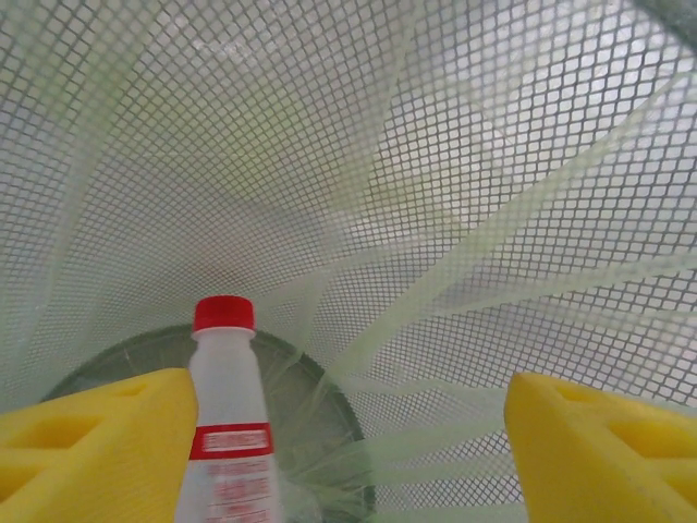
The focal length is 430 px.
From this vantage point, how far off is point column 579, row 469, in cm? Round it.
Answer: Approximately 7 centimetres.
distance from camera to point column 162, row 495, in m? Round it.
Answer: Roughly 0.08 metres from the viewpoint.
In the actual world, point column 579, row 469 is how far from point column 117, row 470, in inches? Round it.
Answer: Roughly 3 inches.
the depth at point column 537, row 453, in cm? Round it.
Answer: I'd say 8 centimetres.
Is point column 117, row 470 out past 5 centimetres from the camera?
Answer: yes
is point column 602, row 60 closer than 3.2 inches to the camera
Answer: no
